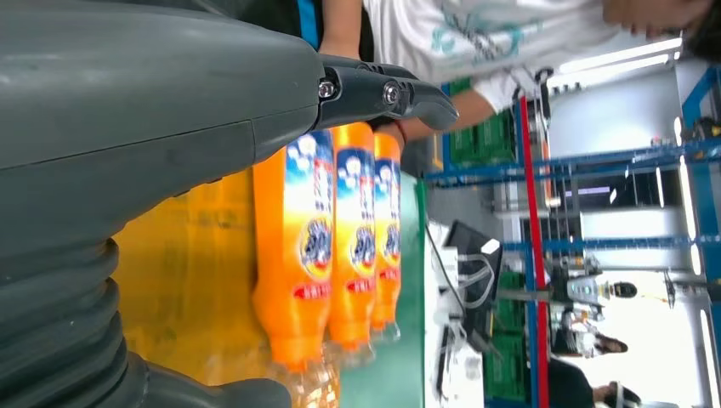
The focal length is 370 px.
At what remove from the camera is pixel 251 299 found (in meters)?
0.370

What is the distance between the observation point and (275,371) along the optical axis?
39.6cm
